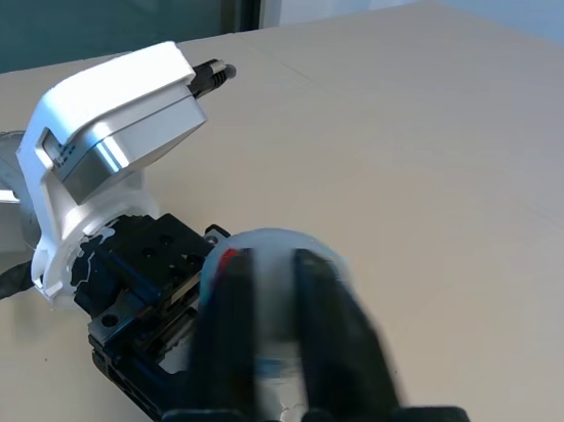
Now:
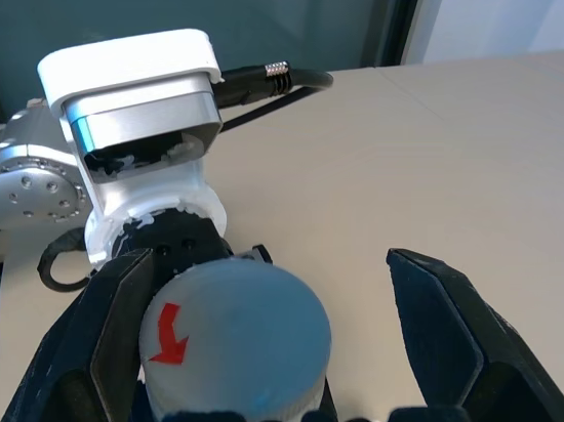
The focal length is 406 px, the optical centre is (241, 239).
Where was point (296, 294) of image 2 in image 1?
moved
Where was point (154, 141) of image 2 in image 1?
moved
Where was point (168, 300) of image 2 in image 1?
moved
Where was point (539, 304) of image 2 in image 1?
[426, 238]
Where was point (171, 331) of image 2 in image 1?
moved
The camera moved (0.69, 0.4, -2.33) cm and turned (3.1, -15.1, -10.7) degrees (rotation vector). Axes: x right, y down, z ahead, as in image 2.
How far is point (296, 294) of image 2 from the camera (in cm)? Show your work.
In image 1: it moved, so can't triangulate
Depth ≈ 11.4 cm
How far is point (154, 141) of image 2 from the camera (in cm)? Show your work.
In image 1: it moved, so can't triangulate
Depth ≈ 13.1 cm
